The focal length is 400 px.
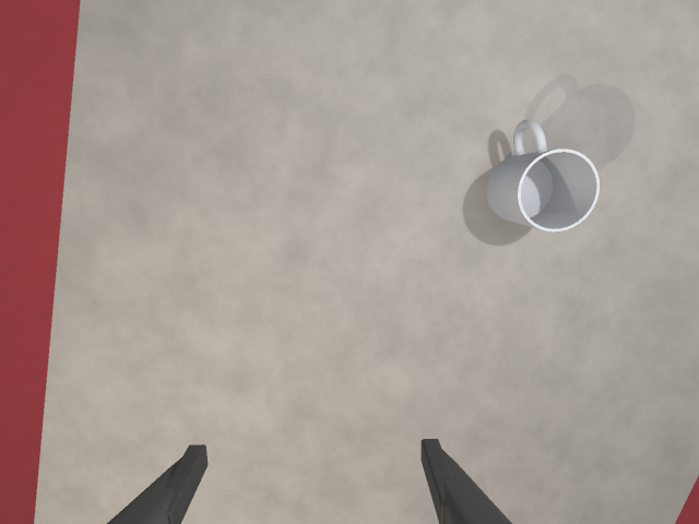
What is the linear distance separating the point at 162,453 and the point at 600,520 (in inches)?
26.11

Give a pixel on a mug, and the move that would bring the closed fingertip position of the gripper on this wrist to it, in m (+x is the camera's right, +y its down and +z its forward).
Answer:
[545, 186], offset (0.255, -0.157, 0.360)

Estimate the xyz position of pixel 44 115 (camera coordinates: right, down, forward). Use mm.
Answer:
(-832, -400, 1076)

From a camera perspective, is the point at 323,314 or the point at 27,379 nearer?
the point at 323,314

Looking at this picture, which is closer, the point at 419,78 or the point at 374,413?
the point at 419,78

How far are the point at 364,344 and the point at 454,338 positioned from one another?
0.123 m

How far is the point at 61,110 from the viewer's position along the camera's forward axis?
1.074 meters

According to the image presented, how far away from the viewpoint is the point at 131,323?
1.737ft

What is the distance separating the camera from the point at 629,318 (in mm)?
533

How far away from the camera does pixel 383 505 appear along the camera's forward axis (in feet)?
1.945

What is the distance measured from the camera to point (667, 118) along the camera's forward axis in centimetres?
47.9

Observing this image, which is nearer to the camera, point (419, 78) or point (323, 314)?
point (419, 78)

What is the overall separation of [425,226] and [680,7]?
1.245 ft

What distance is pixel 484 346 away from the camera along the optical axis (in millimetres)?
540

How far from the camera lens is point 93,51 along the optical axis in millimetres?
459

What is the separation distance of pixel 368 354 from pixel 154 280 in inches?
11.83

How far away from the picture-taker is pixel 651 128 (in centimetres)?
48.1

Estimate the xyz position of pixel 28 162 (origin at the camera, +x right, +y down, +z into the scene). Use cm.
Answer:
(-89.4, -27.9, 110.2)
